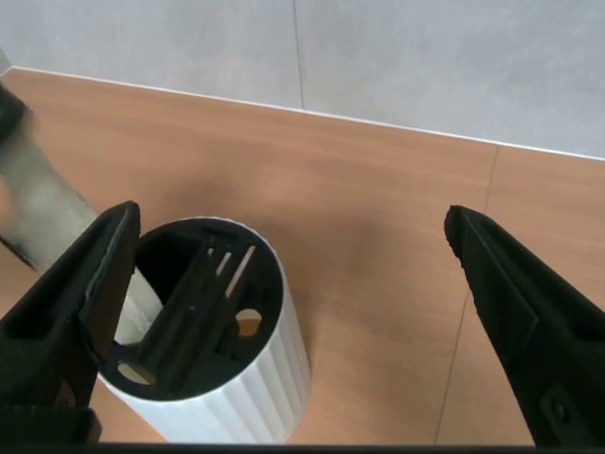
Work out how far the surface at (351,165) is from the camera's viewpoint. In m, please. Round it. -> It's 0.66 m away.
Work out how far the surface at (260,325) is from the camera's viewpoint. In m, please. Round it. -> It's 0.28 m away.
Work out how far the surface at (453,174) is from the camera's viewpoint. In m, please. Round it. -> It's 0.62 m away.
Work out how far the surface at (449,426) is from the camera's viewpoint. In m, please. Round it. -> It's 0.42 m away.
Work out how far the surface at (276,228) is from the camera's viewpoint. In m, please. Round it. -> It's 0.60 m away.
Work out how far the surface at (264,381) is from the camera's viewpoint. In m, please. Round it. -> It's 0.29 m away.
